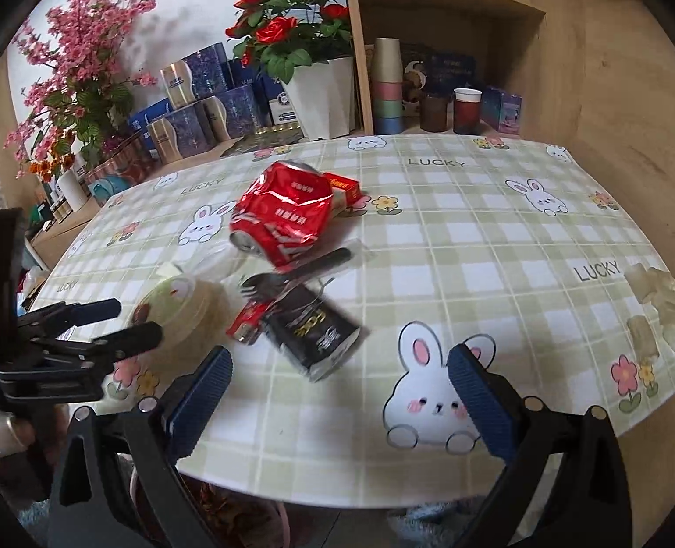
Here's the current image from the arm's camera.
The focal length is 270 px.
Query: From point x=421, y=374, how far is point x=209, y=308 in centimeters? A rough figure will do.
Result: 19 cm
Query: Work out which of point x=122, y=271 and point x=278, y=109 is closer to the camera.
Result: point x=122, y=271
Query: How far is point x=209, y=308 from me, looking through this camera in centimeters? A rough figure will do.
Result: 23 cm
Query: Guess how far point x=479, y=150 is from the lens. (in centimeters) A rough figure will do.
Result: 40 cm
